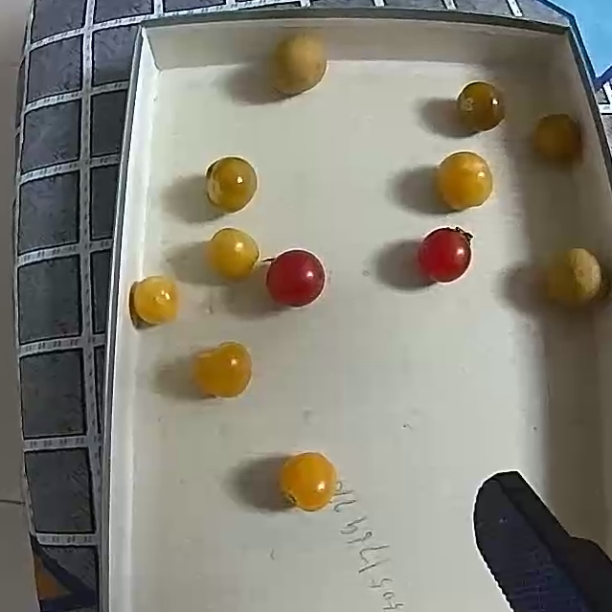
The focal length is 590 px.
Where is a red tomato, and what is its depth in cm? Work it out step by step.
Pixel: (295, 279)
Edge pixels: (265, 278), (325, 278)
Size in the image = 325 - 265 = 60 px
Actual size ≈ 2.3 cm
Depth = focal length · actual size / size in the image = 590 · 2.3 / 60 = 22.6 cm
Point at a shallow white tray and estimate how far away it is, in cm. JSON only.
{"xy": [241, 603], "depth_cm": 21.6}
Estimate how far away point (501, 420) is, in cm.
22.1
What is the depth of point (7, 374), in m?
0.840
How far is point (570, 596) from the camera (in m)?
0.068
